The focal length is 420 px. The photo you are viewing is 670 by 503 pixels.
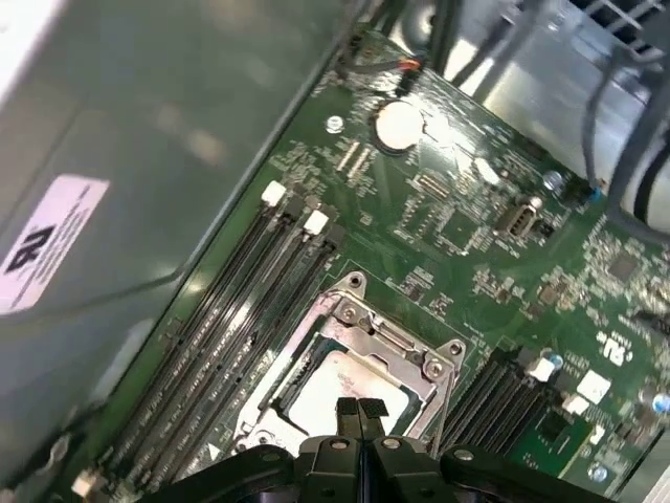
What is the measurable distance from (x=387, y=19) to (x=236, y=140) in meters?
0.110

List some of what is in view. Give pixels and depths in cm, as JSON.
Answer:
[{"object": "cpu", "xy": [327, 385], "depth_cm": 18.5}]

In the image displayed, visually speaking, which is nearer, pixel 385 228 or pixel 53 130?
pixel 53 130

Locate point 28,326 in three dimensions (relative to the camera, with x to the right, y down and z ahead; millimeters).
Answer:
(-66, 15, 88)

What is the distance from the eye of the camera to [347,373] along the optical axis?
18.5 cm

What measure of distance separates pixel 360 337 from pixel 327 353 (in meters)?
0.017

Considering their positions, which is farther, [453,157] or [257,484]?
[453,157]

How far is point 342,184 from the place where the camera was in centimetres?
18.6

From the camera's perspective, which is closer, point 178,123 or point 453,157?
point 178,123

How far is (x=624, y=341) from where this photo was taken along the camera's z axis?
0.195 m

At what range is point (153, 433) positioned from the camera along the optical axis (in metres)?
0.191

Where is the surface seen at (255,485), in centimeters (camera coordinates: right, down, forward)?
(-1.7, 5.1, 9.2)

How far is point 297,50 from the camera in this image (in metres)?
0.140

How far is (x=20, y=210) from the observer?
0.063 metres

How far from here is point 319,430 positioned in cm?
18.7

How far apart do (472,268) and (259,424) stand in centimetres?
12.1

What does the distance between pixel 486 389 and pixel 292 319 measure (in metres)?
0.095

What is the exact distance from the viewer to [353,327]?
185 mm
